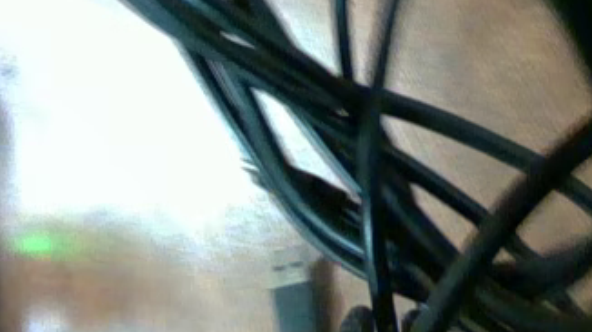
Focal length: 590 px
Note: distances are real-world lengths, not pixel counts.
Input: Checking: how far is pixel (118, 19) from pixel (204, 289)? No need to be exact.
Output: It comes to 17 cm.
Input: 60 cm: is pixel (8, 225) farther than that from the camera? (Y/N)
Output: N
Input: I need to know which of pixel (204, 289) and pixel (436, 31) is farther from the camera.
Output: Pixel (204, 289) is deeper.
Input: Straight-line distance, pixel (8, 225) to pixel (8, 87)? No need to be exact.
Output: It's about 9 cm.
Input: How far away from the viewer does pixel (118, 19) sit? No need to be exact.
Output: I'd say 34 cm.
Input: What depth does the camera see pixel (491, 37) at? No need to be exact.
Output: Its depth is about 19 cm.
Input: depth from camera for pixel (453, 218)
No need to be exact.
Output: Pixel (453, 218) sits about 19 cm away.
